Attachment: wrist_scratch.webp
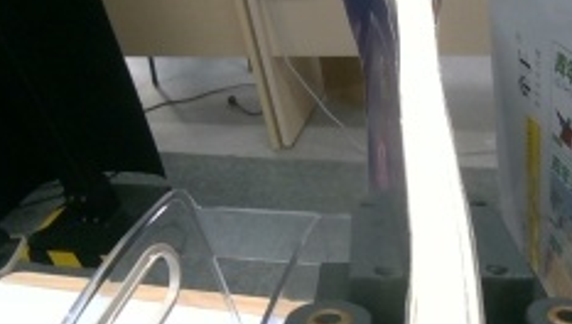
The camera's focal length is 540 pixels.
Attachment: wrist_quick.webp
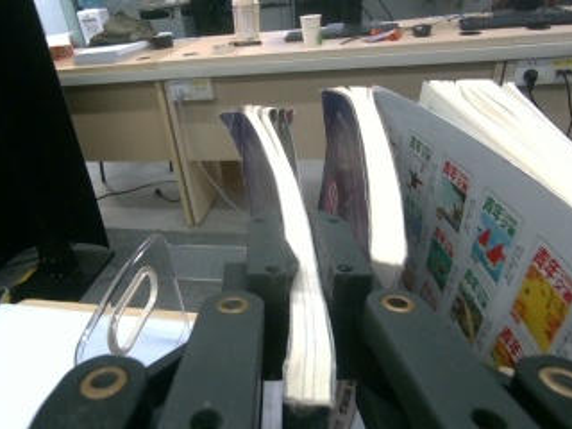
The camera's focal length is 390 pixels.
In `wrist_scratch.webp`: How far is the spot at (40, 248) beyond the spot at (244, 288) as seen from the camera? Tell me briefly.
Around 116cm deeper.
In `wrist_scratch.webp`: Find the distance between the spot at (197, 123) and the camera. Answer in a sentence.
It's about 206cm away.
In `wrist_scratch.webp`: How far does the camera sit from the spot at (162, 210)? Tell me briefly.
Around 30cm.
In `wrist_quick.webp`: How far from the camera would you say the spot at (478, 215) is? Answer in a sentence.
It's 16cm away.
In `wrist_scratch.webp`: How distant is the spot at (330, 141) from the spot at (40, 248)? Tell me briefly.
About 90cm.
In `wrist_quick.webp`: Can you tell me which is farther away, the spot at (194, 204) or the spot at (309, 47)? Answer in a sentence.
The farther one is the spot at (194, 204).
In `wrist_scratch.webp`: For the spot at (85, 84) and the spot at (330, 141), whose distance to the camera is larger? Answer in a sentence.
I think the spot at (330, 141).
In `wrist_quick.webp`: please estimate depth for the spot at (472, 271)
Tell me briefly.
Looks like 17cm.
